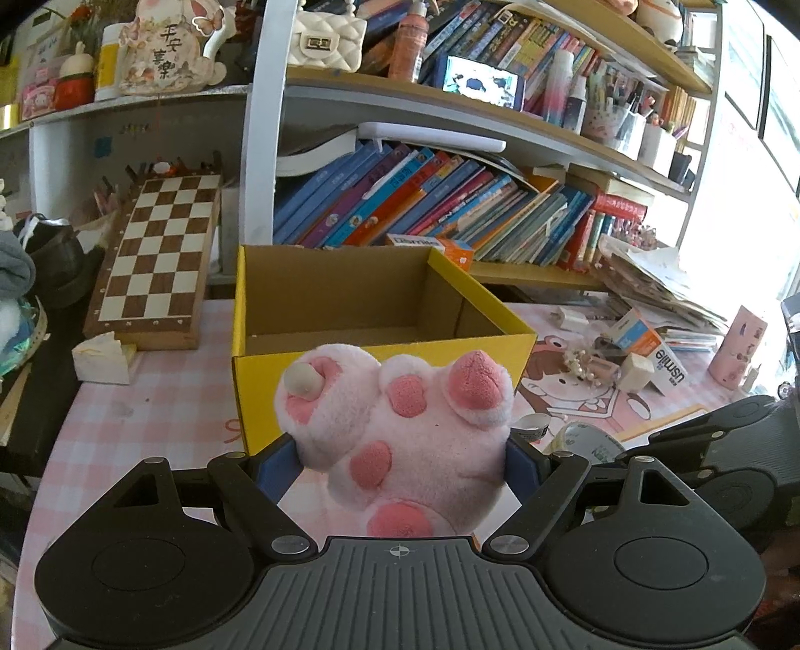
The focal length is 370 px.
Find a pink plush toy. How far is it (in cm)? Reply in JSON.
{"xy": [400, 430], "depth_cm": 12.3}
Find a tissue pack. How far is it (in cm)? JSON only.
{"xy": [102, 357], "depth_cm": 30.2}
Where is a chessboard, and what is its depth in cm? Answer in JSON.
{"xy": [155, 260], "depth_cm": 38.2}
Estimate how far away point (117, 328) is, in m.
0.331
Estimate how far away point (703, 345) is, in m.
0.652
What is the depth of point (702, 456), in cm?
13.8
